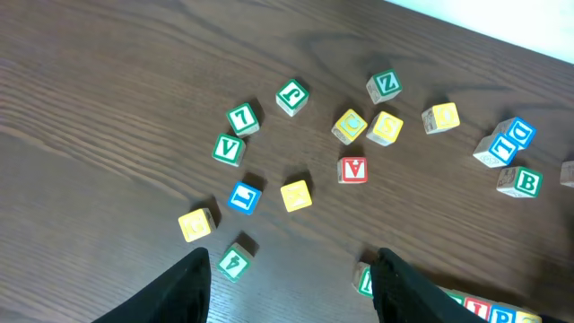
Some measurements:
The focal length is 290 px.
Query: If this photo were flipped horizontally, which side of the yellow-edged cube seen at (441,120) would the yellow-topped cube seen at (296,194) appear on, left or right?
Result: right
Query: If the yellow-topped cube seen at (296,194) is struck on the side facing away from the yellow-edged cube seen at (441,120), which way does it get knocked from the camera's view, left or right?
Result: right
